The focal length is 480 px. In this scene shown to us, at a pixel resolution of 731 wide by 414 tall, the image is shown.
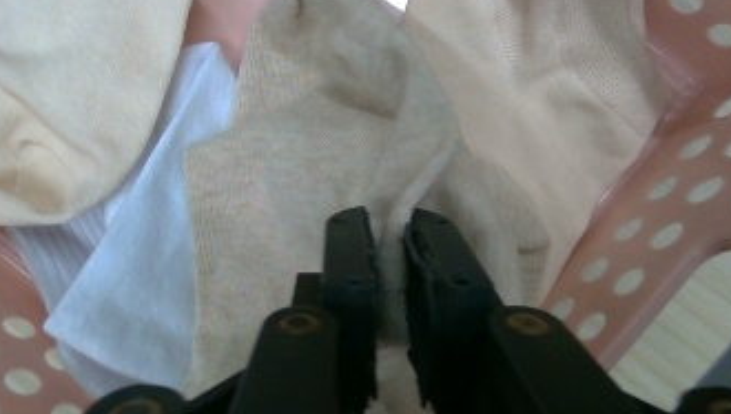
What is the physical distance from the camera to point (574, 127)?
0.155m

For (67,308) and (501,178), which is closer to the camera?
(67,308)

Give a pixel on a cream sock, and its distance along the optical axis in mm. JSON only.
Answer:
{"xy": [29, 87], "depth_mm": 129}

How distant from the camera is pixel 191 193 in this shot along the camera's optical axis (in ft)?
0.402

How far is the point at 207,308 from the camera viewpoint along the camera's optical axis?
121 mm

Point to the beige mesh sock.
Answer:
(317, 153)

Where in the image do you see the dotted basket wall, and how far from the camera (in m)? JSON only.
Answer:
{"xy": [725, 142], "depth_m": 0.132}

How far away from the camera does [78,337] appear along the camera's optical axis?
11.8 centimetres

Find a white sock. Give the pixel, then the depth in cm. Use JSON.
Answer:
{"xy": [134, 253], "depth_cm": 12.6}

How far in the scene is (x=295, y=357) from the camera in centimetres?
6.3

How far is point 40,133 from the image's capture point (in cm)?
13.1

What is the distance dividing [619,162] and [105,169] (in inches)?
6.05

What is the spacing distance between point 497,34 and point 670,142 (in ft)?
0.207

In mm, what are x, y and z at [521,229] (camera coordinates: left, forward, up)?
(-48, 150, -7)

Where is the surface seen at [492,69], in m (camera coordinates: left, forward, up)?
(-0.040, 0.156, 0.044)

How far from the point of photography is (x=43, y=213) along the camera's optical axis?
125 millimetres

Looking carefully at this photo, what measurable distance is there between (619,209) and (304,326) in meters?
0.121

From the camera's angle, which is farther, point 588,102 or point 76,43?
point 588,102

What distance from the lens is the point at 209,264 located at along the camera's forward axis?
4.76 inches

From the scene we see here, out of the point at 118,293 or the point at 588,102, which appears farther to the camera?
the point at 588,102

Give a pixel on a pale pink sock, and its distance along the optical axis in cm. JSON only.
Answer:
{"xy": [539, 76], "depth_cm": 15.4}

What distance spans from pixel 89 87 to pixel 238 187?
0.169ft
